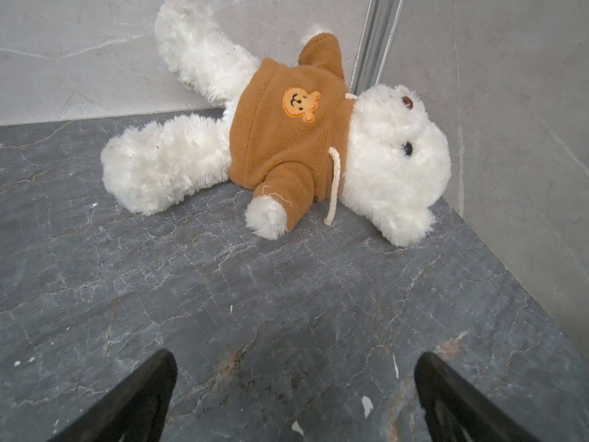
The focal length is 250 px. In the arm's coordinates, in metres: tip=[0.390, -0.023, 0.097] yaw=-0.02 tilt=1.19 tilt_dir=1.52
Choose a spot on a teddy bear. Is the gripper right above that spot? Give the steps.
Teddy bear: at (290, 140)
Spot straight below the gripper: (283, 401)
Offset right in the picture ≈ -0.002 m
Offset up in the picture ≈ 0.167 m
Picture right, in the arm's axes = (cos(yaw), sin(yaw)) = (cos(-0.02), sin(-0.02)) = (1.000, -0.020)
Picture up, in the arm's axes = (-sin(yaw), cos(yaw)) = (0.020, 1.000)
Move = offset right × picture right + offset up × picture up = -0.002 × (1.000, -0.020) + 0.167 × (0.020, 1.000) = (0.001, 0.167) m
New position = tip + move = (0.390, -0.023) + (0.001, 0.167) = (0.391, 0.144) m
Length of the move = √(0.001² + 0.167²) = 0.167 m
Lined up (within 0.02 m)? 0.167 ≥ 0.02, so no
